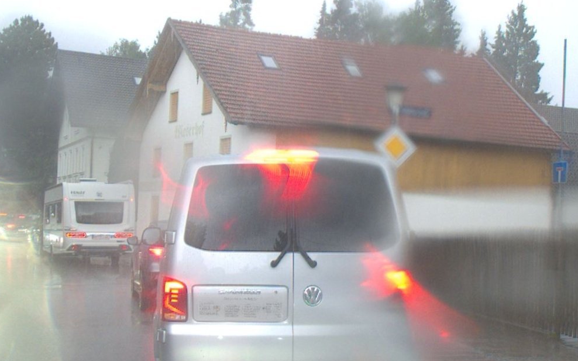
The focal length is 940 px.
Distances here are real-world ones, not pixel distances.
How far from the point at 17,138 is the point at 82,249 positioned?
51472mm

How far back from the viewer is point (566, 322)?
11.5 meters

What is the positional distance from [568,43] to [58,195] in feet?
54.3

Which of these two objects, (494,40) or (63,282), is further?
(63,282)

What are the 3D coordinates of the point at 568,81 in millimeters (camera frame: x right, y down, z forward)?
(8206, -2752, 27873)

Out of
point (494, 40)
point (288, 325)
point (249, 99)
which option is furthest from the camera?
point (249, 99)

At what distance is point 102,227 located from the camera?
29.6 meters

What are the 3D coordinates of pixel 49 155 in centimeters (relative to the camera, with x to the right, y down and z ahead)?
(-2029, -201, 7992)

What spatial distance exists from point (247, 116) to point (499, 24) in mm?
17651

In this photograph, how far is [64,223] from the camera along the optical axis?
2923 cm

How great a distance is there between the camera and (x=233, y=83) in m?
36.7

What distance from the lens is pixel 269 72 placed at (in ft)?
126

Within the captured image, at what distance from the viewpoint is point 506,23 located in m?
17.9

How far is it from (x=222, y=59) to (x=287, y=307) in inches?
1277

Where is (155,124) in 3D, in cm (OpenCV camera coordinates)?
(-627, -251, 4432)

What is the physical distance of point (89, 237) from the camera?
29.3m

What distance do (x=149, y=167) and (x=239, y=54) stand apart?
8222 mm

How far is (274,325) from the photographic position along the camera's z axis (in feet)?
20.5

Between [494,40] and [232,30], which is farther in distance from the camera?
[232,30]

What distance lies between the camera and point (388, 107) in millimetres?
38446

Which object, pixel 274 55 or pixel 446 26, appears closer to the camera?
pixel 446 26

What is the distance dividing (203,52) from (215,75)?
2088 millimetres

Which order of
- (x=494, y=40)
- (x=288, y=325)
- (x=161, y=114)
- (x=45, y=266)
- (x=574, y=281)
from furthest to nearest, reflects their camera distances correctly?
(x=161, y=114), (x=45, y=266), (x=494, y=40), (x=574, y=281), (x=288, y=325)
